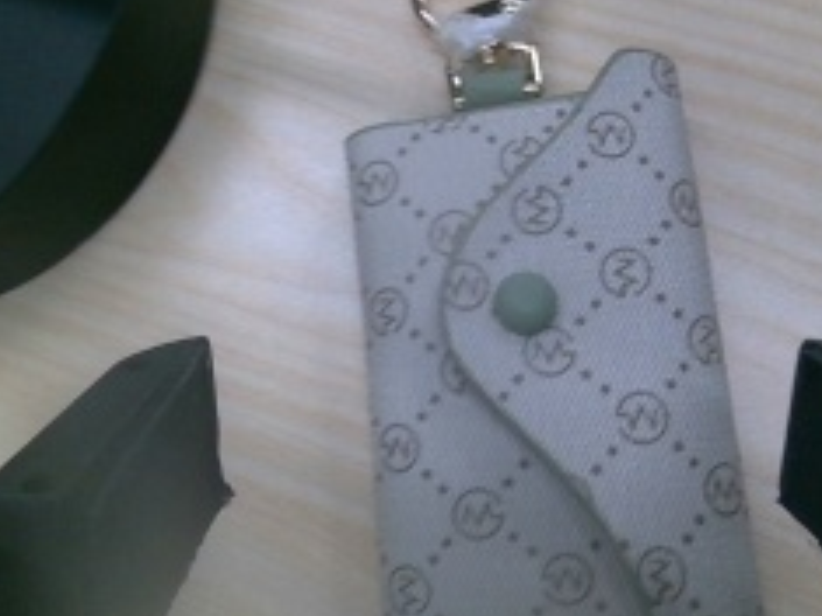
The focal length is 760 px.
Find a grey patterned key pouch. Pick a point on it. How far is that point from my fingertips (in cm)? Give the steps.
Where the fingertips would meet: at (492, 376), depth ≈ 11.2 cm
Grey patterned key pouch: at (564, 533), depth ≈ 12.6 cm
Ahead = object depth − fingertip depth = 12.6 − 11.2 = 1.4 cm
Right of the fingertips ≈ 1.3 cm
Down from the fingertips ≈ 2.7 cm
Total distance = √(ahead² + right² + down²) = √(1.4² + 1.3² + 2.7²) = 3.3 cm
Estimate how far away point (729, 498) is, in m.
0.123
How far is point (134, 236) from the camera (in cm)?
16.8
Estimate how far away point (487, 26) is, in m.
0.151
